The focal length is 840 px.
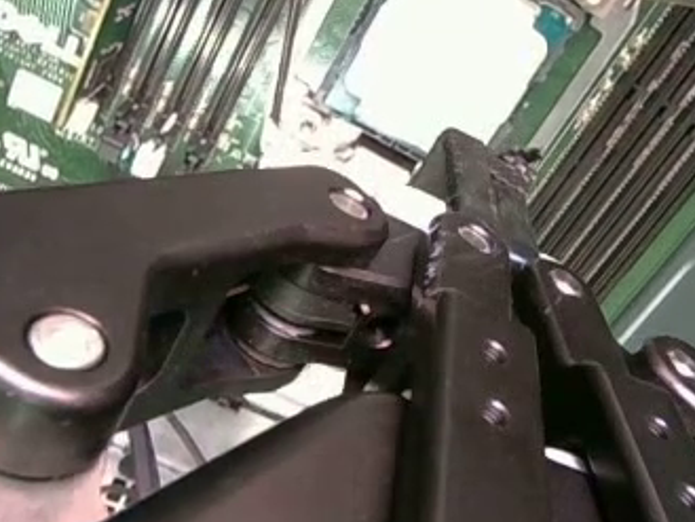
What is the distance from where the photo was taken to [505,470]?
7.4 centimetres

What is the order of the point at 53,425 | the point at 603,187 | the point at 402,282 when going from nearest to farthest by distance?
the point at 53,425
the point at 402,282
the point at 603,187

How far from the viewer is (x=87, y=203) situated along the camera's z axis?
0.282ft

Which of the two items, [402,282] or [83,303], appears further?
[402,282]

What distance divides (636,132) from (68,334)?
0.189 meters

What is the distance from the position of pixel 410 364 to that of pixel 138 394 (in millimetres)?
31

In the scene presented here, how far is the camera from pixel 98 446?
7.1 cm

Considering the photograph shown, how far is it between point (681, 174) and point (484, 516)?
18.7cm

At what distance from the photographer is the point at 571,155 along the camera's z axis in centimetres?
23.0

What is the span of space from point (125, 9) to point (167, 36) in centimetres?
1.9

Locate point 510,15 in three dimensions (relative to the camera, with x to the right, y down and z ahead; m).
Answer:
(0.041, -0.062, 0.208)

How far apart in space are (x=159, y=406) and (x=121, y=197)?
1.06 inches

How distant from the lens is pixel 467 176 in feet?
0.485

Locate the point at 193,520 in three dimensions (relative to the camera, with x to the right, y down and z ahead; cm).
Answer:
(-1.1, 1.9, 6.4)

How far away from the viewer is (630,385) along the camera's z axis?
0.099m

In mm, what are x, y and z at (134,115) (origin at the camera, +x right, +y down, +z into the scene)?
(-58, -40, 232)

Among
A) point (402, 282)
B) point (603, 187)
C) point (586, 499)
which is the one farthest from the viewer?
point (603, 187)

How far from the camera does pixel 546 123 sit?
8.96 inches

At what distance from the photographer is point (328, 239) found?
10.2cm

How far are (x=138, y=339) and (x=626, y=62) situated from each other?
0.181 metres

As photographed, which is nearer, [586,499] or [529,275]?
[586,499]

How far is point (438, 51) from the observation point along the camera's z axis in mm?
213
